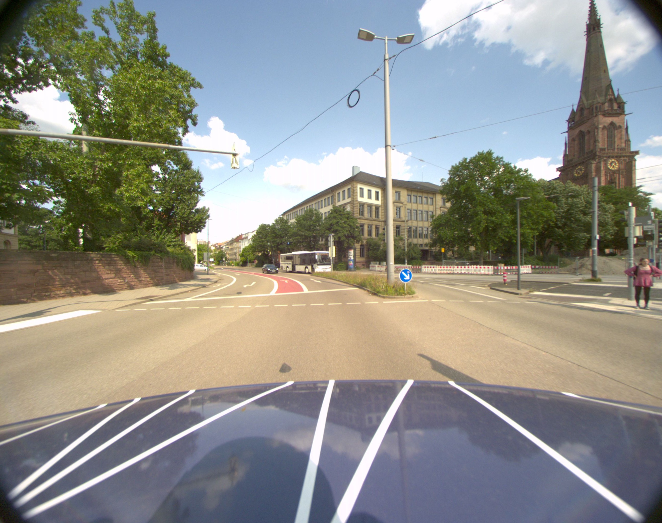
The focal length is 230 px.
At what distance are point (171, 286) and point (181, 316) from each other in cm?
1308

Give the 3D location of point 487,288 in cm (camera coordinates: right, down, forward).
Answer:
(986, 157, 1473)

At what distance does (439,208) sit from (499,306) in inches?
2280

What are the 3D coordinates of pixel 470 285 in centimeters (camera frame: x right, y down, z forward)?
(980, 155, 1654)

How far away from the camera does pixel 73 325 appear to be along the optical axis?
749 cm

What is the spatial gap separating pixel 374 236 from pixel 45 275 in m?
49.6

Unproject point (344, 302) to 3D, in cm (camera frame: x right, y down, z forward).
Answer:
(53, 171, 1032)

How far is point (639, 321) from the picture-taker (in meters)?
6.72

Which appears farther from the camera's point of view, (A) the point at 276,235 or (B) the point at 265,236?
(B) the point at 265,236

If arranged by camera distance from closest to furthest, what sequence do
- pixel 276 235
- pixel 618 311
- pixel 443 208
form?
pixel 618 311 < pixel 443 208 < pixel 276 235

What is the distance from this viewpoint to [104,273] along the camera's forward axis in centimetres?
1350

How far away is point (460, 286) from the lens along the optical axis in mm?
16335

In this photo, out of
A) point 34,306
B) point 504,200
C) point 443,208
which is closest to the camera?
point 34,306

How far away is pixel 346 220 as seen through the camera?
42926 millimetres

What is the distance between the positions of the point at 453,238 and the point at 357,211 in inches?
788

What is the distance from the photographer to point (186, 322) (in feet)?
24.0

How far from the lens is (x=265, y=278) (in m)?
26.9

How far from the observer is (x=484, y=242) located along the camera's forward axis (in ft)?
129

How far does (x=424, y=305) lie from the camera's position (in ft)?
29.8

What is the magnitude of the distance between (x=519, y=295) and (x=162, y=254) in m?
23.9

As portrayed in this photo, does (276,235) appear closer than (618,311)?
No

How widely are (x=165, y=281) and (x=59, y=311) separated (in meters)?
9.71

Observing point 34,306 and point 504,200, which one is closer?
point 34,306
